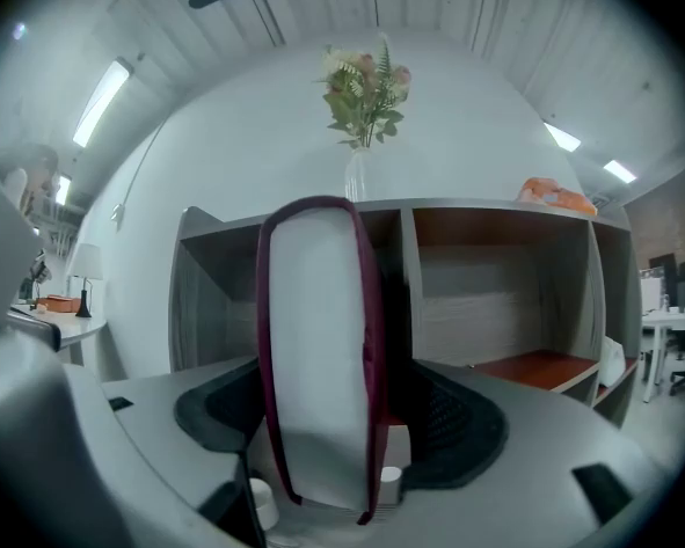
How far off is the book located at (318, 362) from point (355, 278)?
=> Roughly 33 millimetres.
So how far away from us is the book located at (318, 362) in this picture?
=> Its depth is about 58 millimetres.
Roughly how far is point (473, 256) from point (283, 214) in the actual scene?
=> The distance is about 313 millimetres.
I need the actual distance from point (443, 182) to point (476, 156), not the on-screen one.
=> 131 millimetres
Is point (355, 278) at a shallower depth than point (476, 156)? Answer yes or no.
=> yes
